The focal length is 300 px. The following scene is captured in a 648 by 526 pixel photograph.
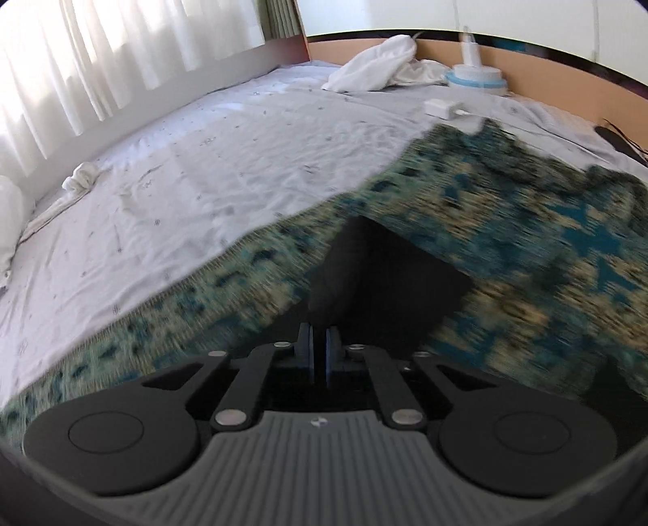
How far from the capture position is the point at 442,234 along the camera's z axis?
0.280m

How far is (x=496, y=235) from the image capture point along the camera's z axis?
0.850 feet

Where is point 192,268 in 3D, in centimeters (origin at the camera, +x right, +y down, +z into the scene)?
(-15.4, 1.2, 33.7)

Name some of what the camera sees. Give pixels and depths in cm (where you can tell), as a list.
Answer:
- black pants [385,275]
- patterned blanket [527,243]: 24.4 cm
- wooden bed board [567,77]
- charger [444,109]: 45.8 cm

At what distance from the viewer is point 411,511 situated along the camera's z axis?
0.032 m

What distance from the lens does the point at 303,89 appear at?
29.76 inches

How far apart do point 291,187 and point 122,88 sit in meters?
1.108

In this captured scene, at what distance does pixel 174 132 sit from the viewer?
820 millimetres

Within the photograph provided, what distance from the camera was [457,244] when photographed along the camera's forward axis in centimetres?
26.7

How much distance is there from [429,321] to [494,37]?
2.446 ft

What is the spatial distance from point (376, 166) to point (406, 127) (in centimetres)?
12.6

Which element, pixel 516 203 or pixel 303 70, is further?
pixel 303 70

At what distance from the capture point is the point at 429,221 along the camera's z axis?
29.6 cm

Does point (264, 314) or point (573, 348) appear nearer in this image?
point (573, 348)

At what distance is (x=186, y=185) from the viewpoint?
50.1 cm

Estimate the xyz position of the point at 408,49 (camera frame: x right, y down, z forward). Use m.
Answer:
(0.233, -0.570, 0.653)

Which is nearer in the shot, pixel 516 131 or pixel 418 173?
pixel 418 173

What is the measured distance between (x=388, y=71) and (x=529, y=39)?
14.64 inches
